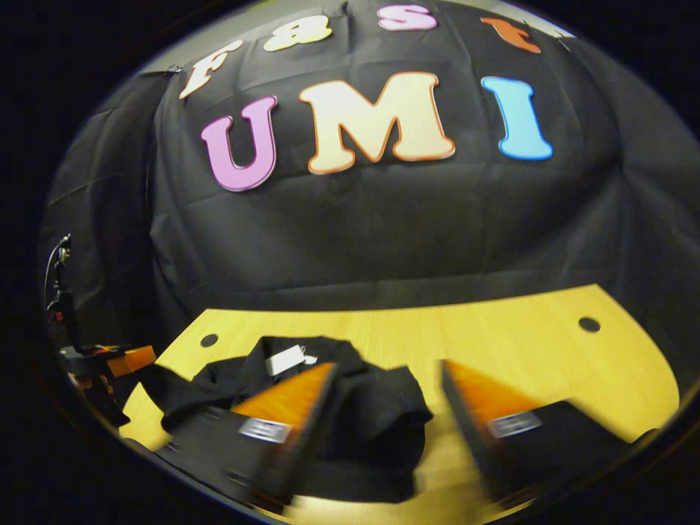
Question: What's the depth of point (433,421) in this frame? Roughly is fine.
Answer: Point (433,421) is at a depth of 0.23 m.

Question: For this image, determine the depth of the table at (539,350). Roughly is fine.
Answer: The distance between the camera and the table at (539,350) comes out to 0.28 m.

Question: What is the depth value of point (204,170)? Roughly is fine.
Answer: The distance from the camera to point (204,170) is 0.62 m.

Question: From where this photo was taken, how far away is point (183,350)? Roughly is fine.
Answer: The range from the camera to point (183,350) is 0.46 m.

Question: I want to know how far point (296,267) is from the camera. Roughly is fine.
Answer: Point (296,267) has a depth from the camera of 0.69 m.

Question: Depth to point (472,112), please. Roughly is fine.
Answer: The camera depth at point (472,112) is 0.43 m.

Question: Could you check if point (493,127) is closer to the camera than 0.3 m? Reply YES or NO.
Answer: NO.

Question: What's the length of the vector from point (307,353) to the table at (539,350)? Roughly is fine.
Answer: The Euclidean distance from point (307,353) to the table at (539,350) measures 0.41 m.

